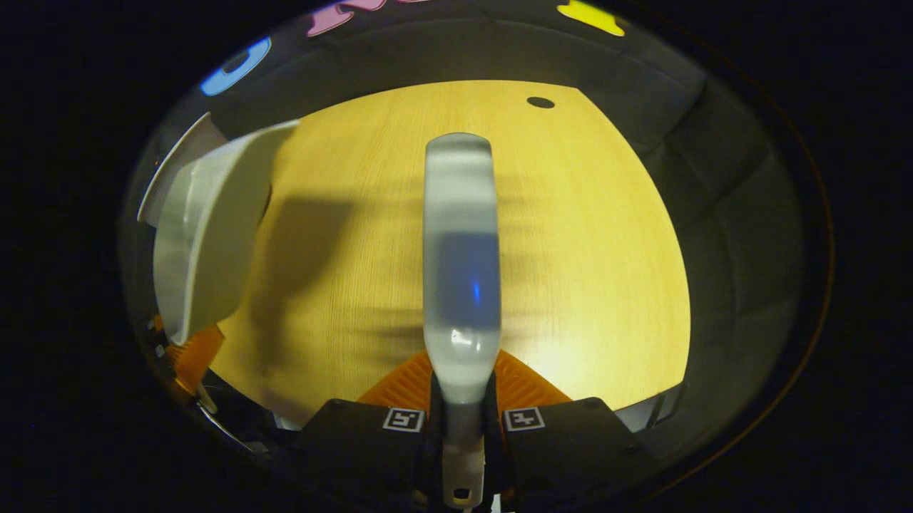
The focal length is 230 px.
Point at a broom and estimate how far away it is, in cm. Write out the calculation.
Position in the image: (460, 263)
Edges: (424, 322), (501, 322)
Size in the image = 501 - 424 = 77 px
Physical size ~ 3.5 cm
Depth = focal length * physical size / size in the image = 230 * 3.5 / 77 = 10.5 cm
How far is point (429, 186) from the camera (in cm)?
10.6
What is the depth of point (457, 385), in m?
0.095
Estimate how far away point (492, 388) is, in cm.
9.3
